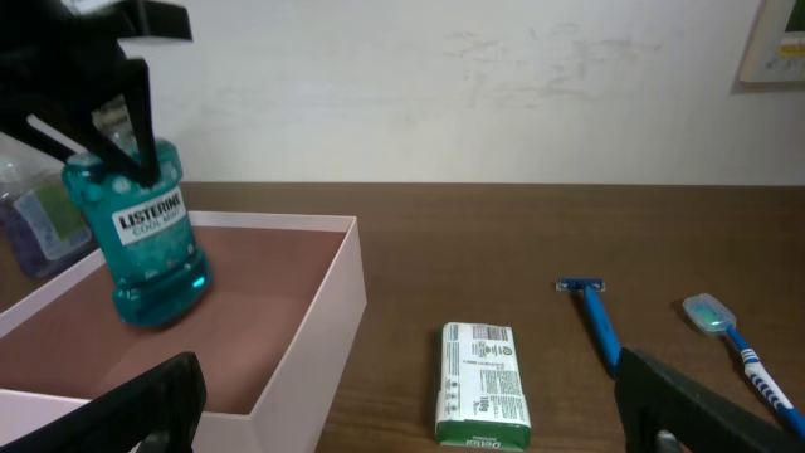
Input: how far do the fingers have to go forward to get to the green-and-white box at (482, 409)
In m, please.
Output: 0.107 m in the pointing direction.
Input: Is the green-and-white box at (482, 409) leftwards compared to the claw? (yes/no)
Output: No
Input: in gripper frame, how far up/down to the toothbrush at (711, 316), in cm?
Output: The TCP, moving up or down in the gripper's frame to center on the toothbrush at (711, 316), needs to go 13.3 cm down.
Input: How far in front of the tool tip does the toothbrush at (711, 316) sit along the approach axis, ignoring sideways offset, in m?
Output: The toothbrush at (711, 316) is 0.198 m ahead.
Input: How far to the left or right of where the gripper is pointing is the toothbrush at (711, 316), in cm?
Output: About 25.2 cm to the right.
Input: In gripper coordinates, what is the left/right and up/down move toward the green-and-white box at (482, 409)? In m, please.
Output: You'd move 0.050 m to the right and 0.134 m down.
